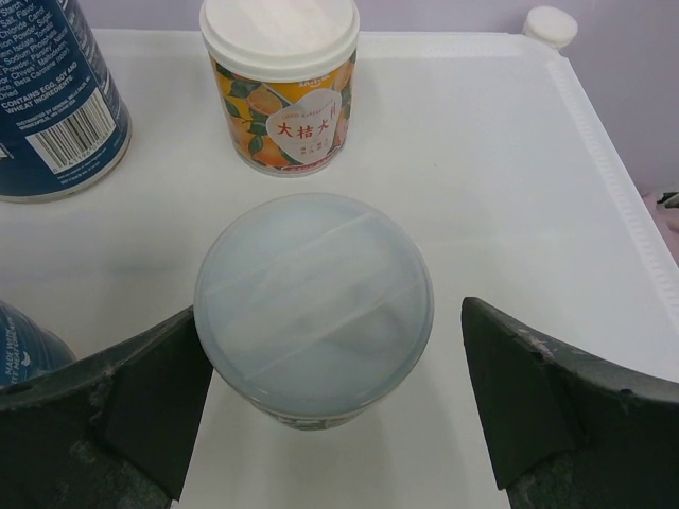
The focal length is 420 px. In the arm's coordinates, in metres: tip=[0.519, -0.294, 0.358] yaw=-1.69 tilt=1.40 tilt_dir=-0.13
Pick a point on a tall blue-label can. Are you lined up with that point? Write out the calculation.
Tall blue-label can: pixel (65, 117)
Where the gripper would land if lowered vertically: (339, 307)
Offset right in the image ≈ -0.116 m
Offset up in the image ≈ 0.079 m
Image right, in the arm's axes = (cos(yaw), sin(yaw)) = (cos(-1.69), sin(-1.69)) = (-0.119, -0.993)
Image up, in the arm's axes = (-sin(yaw), cos(yaw)) = (0.993, -0.119)
Move = offset right × image right + offset up × image up = -0.116 × (-0.119, -0.993) + 0.079 × (0.993, -0.119) = (0.092, 0.106) m
Goal = tip + move = (0.519, -0.294) + (0.092, 0.106) = (0.611, -0.188) m
Length of the move = √(0.092² + 0.106²) = 0.140 m
Lined up (within 0.02 m)? 0.140 ≥ 0.02, so no
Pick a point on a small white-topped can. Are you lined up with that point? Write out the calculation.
Small white-topped can: pixel (281, 53)
Where the gripper would land if lowered vertically: (339, 307)
Offset right in the image ≈ -0.026 m
Offset up in the image ≈ 0.090 m
Image right, in the arm's axes = (cos(yaw), sin(yaw)) = (cos(-1.69), sin(-1.69)) = (-0.119, -0.993)
Image up, in the arm's axes = (-sin(yaw), cos(yaw)) = (0.993, -0.119)
Move = offset right × image right + offset up × image up = -0.026 × (-0.119, -0.993) + 0.090 × (0.993, -0.119) = (0.092, 0.015) m
Goal = tip + move = (0.519, -0.294) + (0.092, 0.015) = (0.611, -0.279) m
Length of the move = √(0.092² + 0.015²) = 0.093 m
Lined up (within 0.02 m)? 0.093 ≥ 0.02, so no
